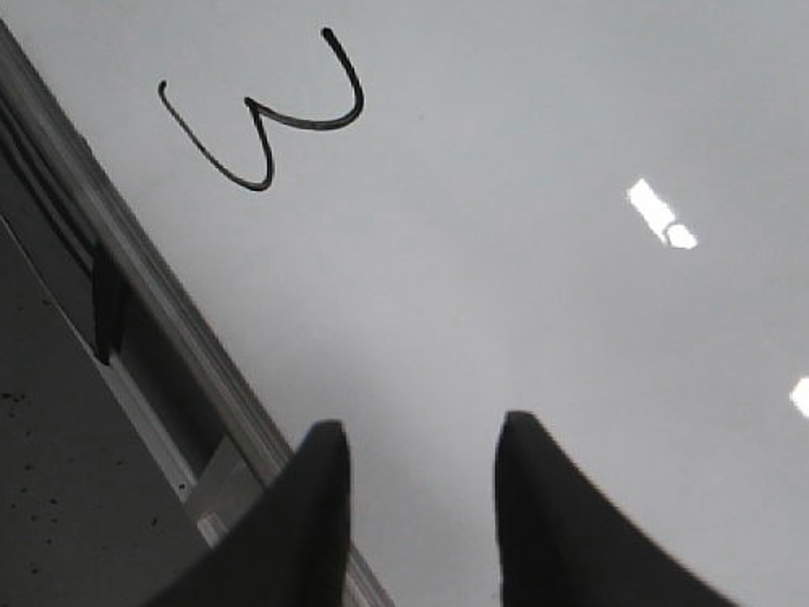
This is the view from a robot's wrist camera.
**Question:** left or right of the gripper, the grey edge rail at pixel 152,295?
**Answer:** left

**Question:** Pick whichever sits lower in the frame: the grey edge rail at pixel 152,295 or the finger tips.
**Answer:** the finger tips

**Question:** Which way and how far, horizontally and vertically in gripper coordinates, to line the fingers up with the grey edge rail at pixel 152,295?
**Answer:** left by 4.8 in, down by 2.7 in

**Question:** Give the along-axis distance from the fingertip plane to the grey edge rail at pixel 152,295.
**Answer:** 9.0 in

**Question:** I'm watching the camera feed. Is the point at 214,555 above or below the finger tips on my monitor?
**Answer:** below

